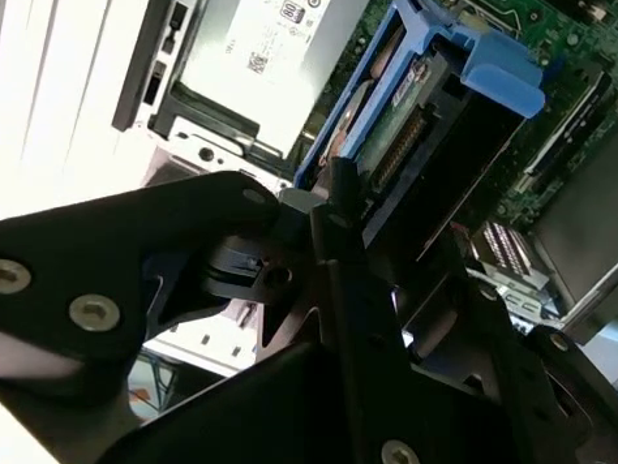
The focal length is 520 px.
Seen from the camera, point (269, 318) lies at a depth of 4.5 inches.
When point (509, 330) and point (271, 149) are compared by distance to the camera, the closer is point (509, 330).
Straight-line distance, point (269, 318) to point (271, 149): 8.8 inches.
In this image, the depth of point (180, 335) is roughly 25.0 inches.
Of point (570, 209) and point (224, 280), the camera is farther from point (570, 209).
